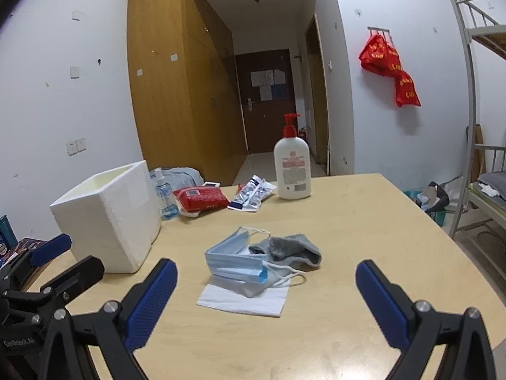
The red wipes pack at (194, 199), compared to the white foam block at (110, 215), appears on the right side in the image.
In terms of distance from the viewer, the white foam block at (110, 215) is, compared with the red wipes pack at (194, 199), closer.
